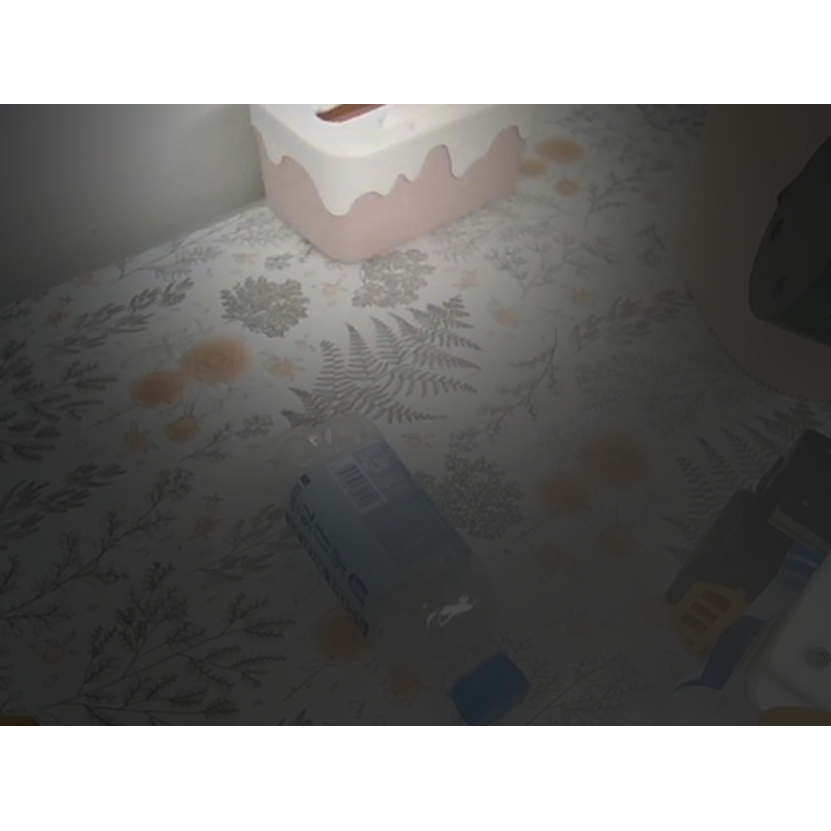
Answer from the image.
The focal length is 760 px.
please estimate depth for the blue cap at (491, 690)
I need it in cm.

roughly 31.7 cm

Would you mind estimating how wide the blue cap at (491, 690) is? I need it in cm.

roughly 3.3 cm

